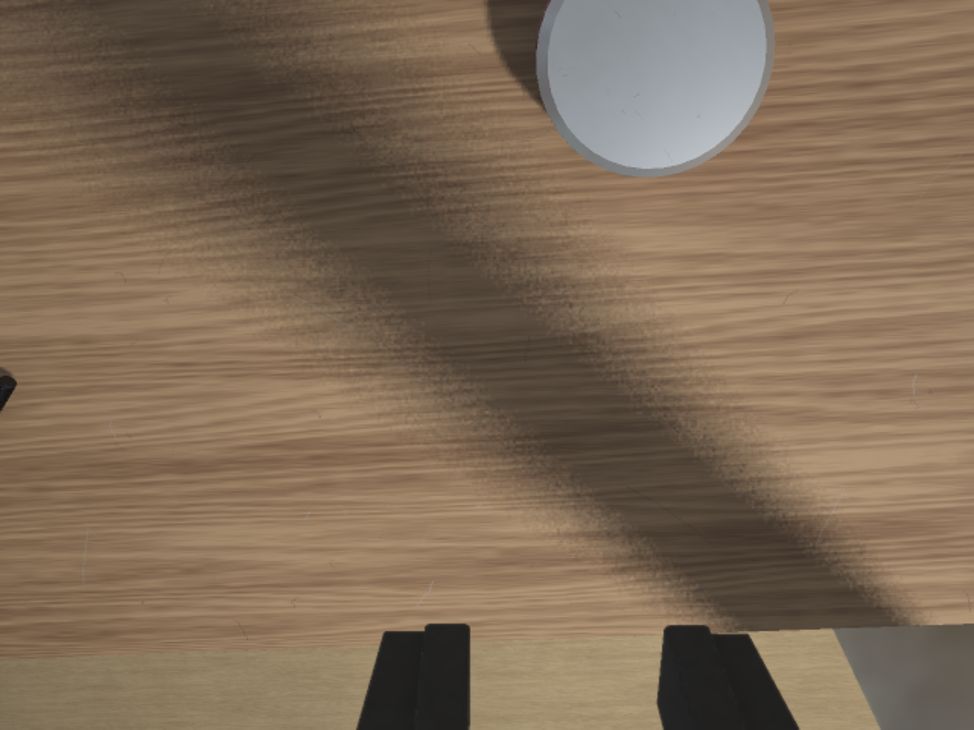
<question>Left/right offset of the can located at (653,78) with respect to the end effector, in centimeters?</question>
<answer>Probably 5.0 centimeters to the right.</answer>
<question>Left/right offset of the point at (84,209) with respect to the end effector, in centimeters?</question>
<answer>Probably 18.4 centimeters to the left.</answer>
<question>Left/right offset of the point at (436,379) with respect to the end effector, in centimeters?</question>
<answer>Probably 3.3 centimeters to the left.</answer>
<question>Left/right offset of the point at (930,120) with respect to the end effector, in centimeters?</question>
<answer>Probably 16.7 centimeters to the right.</answer>
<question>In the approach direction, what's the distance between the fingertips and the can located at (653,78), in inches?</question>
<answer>9.5 inches.</answer>
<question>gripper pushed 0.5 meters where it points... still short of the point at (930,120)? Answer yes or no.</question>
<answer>no</answer>
